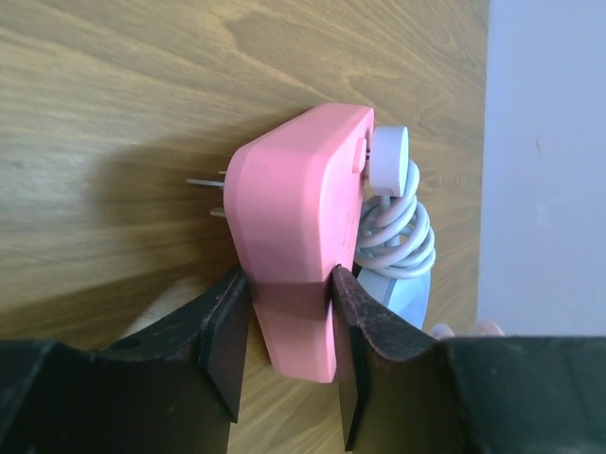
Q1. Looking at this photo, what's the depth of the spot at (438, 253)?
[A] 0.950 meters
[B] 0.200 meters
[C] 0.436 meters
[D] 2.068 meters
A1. [C]

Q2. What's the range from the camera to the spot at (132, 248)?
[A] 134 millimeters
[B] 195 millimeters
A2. [A]

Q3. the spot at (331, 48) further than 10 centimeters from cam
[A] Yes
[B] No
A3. [A]

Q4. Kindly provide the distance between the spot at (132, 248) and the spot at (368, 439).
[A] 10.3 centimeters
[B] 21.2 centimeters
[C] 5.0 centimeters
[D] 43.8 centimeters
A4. [A]

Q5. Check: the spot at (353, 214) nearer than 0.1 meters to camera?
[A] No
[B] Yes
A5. [A]

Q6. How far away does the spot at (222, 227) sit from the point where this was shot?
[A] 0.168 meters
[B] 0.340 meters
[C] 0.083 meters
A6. [A]

